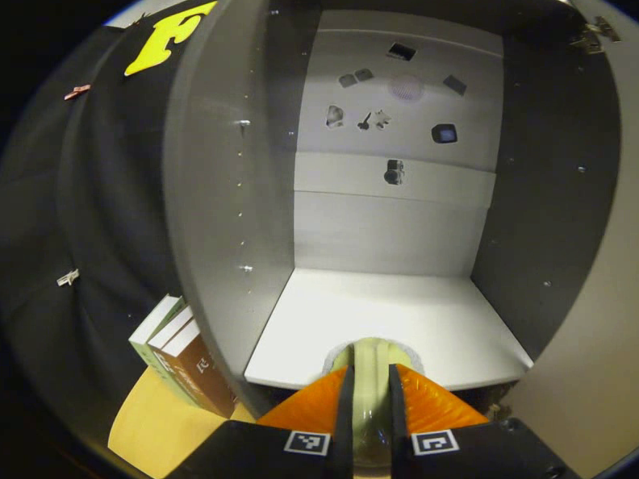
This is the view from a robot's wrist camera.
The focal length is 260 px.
**Question:** Find the distance between the surface at column 533, row 353 and the camera.
1. 207 mm
2. 382 mm
3. 706 mm
**Answer:** 1

**Question:** Find the distance between the stickers at column 382, row 119 and the camera.
1. 129 mm
2. 684 mm
3. 225 mm
4. 393 mm
**Answer:** 4

**Question:** Find the distance between the surface at column 226, row 390 and the camera.
1. 256 mm
2. 419 mm
**Answer:** 2

**Question:** Find the distance between the books at column 182, row 364 and the camera.
1. 194 mm
2. 116 mm
3. 323 mm
**Answer:** 3

